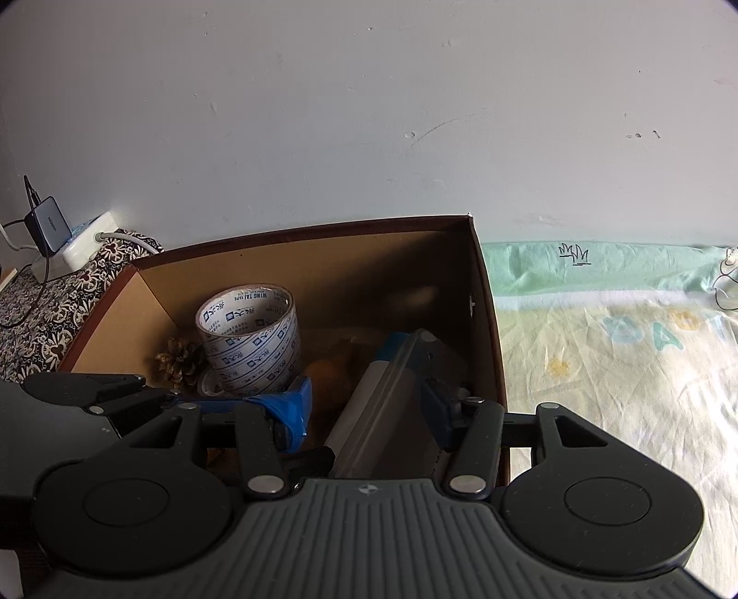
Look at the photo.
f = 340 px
Depth of the spot at (338, 204) from the viewer?
Answer:
30.5 cm
which of the spot at (230, 281) and the spot at (584, 91) does the camera see from farther away
Answer:
The spot at (230, 281)
Compute the depth of the spot at (354, 264) in camera coordinates.
Answer:
26.8 cm
From where this photo was taken, how far away is the spot at (518, 369)?
Answer:
25.4 cm
depth from camera for the spot at (527, 200)
Answer:
27.1 cm
How far does the spot at (408, 148) lie from the point of view of this shot?
Answer:
26.0 cm
